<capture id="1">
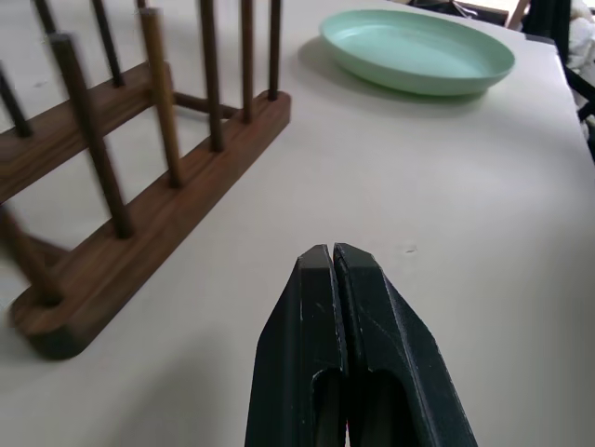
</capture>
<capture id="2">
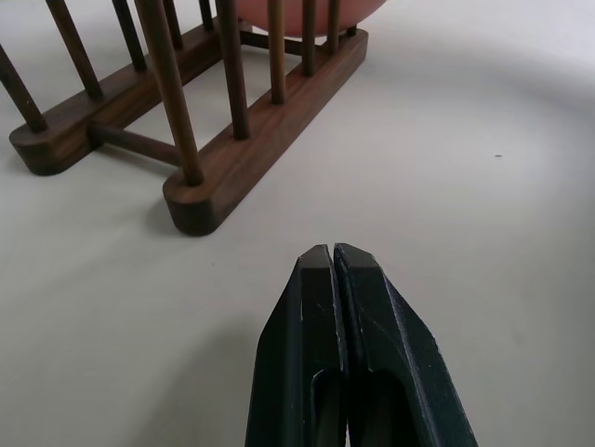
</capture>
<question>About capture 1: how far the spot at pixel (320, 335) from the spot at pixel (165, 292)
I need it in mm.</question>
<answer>113 mm.</answer>
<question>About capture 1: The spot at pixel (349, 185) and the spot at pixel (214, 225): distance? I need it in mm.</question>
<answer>85 mm.</answer>
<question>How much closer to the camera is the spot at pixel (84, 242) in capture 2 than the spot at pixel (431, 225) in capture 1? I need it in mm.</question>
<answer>48 mm.</answer>
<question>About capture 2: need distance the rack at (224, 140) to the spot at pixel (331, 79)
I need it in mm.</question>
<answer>99 mm.</answer>
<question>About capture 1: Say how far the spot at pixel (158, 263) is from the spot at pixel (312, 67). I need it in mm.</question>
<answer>258 mm.</answer>
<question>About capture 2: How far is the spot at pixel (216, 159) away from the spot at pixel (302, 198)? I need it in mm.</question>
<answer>44 mm.</answer>
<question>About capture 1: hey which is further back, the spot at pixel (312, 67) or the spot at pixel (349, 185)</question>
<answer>The spot at pixel (312, 67).</answer>
